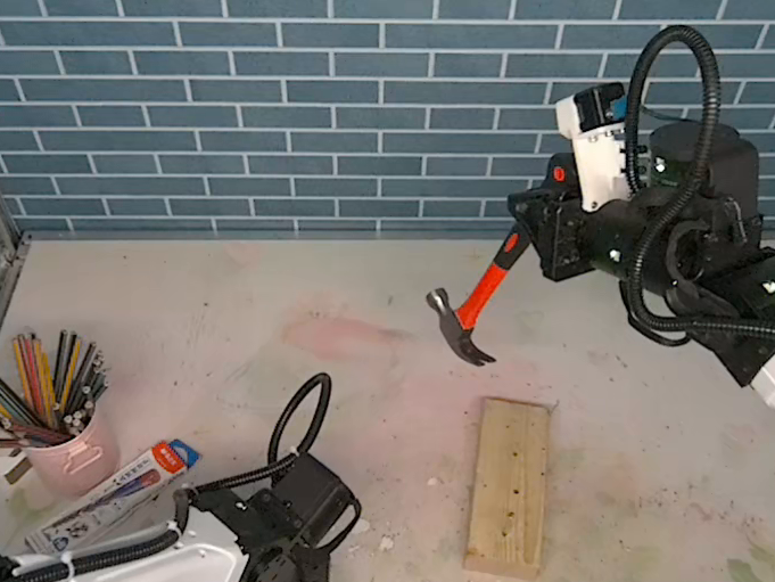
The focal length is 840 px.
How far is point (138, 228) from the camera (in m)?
1.274
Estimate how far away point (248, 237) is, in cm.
126.2
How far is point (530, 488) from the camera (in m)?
0.935
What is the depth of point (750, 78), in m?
1.068
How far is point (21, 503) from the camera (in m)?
0.966
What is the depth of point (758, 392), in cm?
52.5
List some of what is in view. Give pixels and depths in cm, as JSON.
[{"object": "red-handled claw hammer", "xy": [455, 324], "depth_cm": 86.3}, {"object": "wooden block", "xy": [505, 534], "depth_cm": 89.8}, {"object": "pink pencil cup", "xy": [75, 467], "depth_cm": 90.3}, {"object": "red blue white box", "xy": [164, 462], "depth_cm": 98.4}]
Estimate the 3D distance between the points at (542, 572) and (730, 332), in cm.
46.1
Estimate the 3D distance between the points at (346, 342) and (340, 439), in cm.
14.5
